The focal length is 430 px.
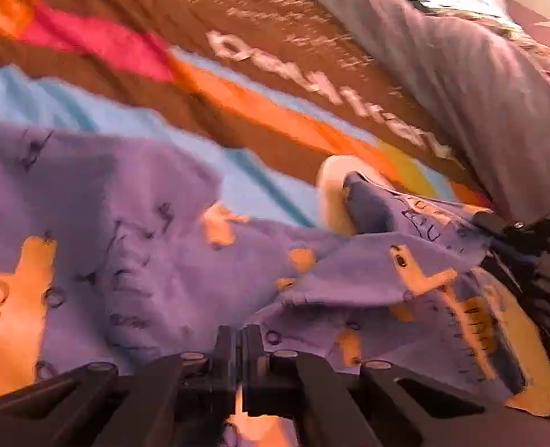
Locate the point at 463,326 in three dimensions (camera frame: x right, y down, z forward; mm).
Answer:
(158, 84, 322)

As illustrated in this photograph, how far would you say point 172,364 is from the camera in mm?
100

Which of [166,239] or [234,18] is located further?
[234,18]

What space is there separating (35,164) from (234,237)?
119mm

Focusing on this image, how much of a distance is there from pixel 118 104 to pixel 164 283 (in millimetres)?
157

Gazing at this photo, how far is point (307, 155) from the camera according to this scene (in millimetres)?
377

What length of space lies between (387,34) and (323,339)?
740mm

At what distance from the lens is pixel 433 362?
0.27m

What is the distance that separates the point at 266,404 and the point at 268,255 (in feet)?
0.51

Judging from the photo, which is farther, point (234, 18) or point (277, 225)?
point (234, 18)

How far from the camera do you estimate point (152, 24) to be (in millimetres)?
415

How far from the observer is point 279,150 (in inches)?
14.07

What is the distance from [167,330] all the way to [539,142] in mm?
521

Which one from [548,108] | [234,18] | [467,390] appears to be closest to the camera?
[467,390]

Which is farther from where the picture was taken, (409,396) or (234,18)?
(234,18)

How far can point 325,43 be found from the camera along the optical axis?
0.71 meters

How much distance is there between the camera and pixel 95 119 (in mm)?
249

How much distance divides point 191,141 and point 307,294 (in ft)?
0.48

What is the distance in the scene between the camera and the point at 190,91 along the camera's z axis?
348mm

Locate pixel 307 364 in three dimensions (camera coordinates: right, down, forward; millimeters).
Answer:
(9, 35, 101)

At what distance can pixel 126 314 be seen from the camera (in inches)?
6.50

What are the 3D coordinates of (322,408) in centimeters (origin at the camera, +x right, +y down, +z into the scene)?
(0.9, 3.4, 7.4)

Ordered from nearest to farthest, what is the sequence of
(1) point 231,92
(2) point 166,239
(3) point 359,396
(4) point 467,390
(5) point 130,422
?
(5) point 130,422
(3) point 359,396
(2) point 166,239
(4) point 467,390
(1) point 231,92
